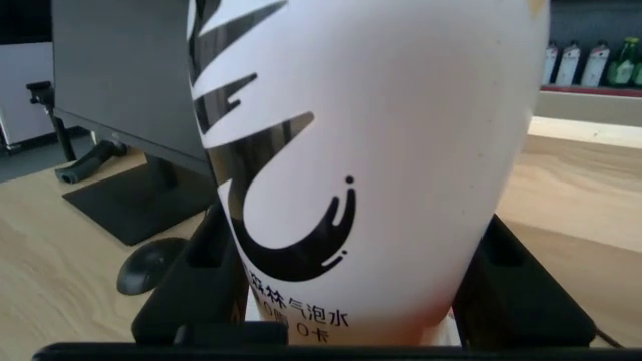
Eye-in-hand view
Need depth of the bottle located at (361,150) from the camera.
5.6 cm
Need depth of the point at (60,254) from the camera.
40.7 cm
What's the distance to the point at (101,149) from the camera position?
64.0 cm
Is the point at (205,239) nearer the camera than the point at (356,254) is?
no
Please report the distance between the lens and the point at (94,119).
50.4 cm
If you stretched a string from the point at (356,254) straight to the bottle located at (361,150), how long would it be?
2.2 cm
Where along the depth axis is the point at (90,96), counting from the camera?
49.9 cm
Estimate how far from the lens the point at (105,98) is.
46.7 cm
